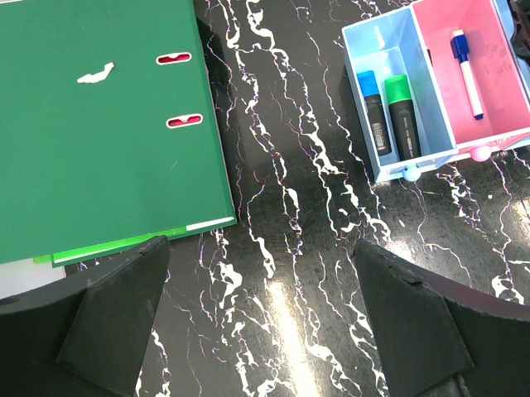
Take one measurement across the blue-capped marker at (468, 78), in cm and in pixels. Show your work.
Real size ≈ 11.2 cm
Edge pixels: (455, 31), (480, 119)
Size in pixels = sqrt((480 - 455)^2 + (119 - 31)^2) = 91 px
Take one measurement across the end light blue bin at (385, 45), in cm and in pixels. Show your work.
Real size ≈ 18.1 cm
Edge pixels: (375, 17), (419, 176)
Size in pixels = sqrt((419 - 375)^2 + (176 - 17)^2) = 165 px
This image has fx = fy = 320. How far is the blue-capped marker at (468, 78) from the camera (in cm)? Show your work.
Distance = focal length * real size / size in pixels = 320 * 11.2 / 91 = 39.4 cm
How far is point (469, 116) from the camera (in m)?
0.378
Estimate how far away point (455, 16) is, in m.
0.375
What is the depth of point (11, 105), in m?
0.361
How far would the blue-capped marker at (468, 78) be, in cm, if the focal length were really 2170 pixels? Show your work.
Distance = focal length * real size / size in pixels = 2170 * 11.2 / 91 = 267.1 cm
